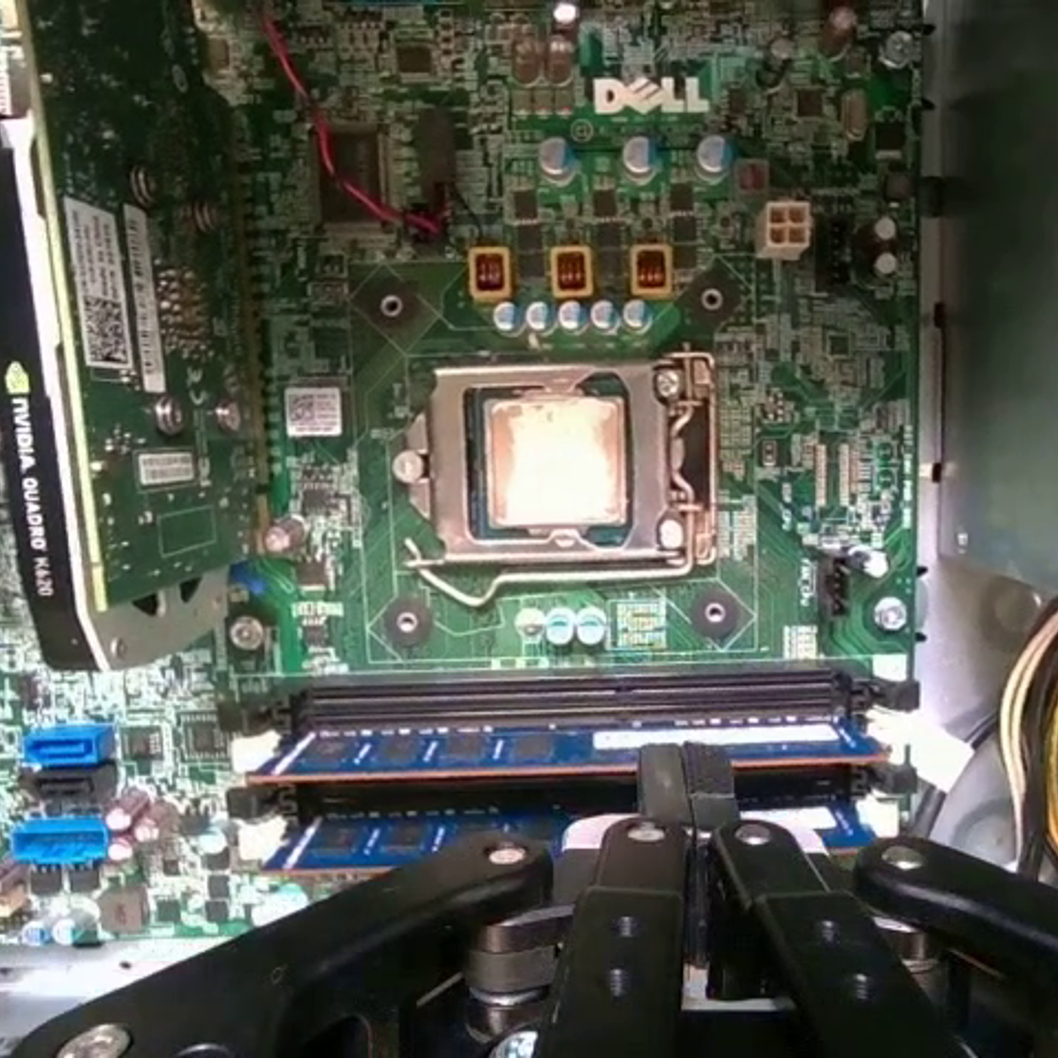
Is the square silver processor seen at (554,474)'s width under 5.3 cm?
yes
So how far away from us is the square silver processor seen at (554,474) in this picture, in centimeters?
20.4 cm
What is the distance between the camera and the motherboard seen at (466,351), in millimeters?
205 mm
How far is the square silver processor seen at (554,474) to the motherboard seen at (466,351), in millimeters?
36 mm
